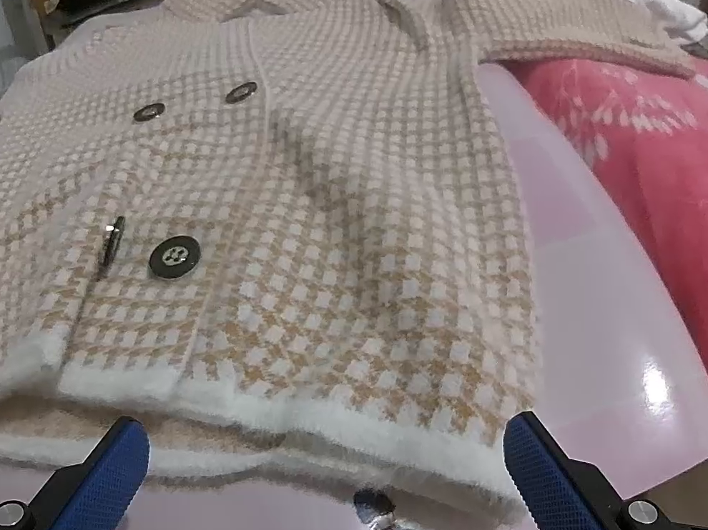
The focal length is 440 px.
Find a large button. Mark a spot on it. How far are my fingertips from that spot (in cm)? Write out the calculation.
Where the fingertips would meet: at (331, 420), depth: about 12.9 cm
Large button: at (174, 258), depth: about 18.8 cm
Ahead = object depth - fingertip depth = 18.8 - 12.9 = 5.9 cm
Right of the fingertips: about -7.0 cm
Down from the fingertips: about -5.5 cm
Distance = sqrt(ahead^2 + right^2 + down^2) = sqrt(5.9^2 + (-7.0)^2 + (-5.5)^2) = 10.7 cm
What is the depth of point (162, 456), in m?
0.145
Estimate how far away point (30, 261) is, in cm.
19.6
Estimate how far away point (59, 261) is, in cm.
18.2
